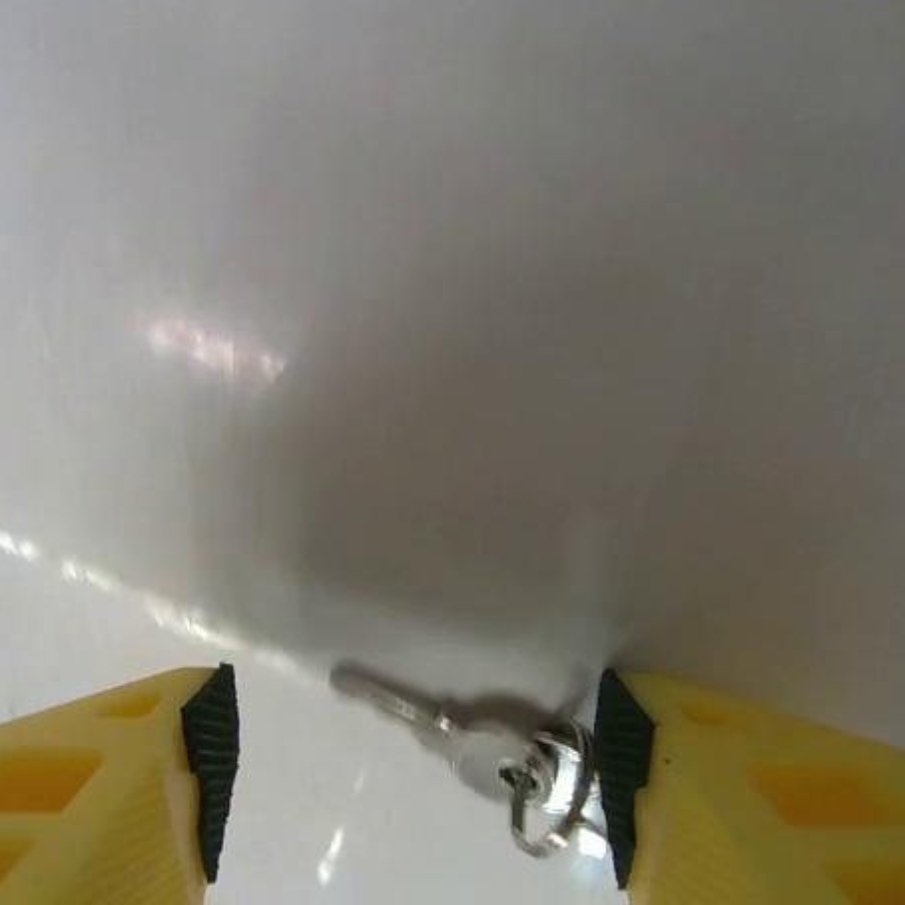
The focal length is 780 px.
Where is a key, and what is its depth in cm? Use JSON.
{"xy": [493, 756], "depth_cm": 10.1}
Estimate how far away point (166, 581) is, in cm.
10.3
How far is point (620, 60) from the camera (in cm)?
6.6
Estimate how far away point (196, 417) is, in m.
0.09
